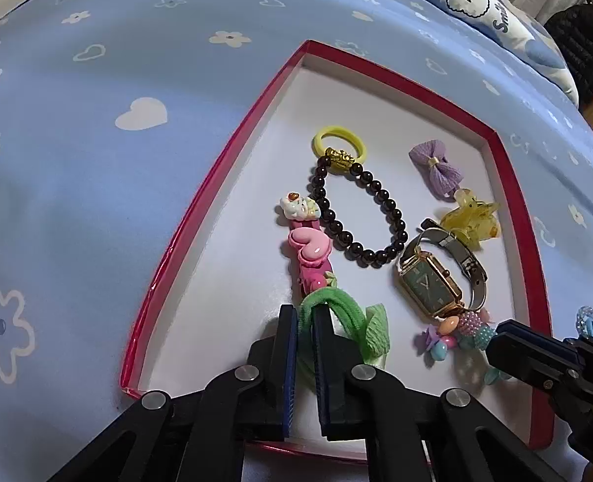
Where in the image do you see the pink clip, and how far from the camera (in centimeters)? (310, 249), 14.1 cm
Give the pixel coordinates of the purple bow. (435, 168)
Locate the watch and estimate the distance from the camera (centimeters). (435, 281), 14.6 cm
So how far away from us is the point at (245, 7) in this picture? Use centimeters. approx. 30.3 cm
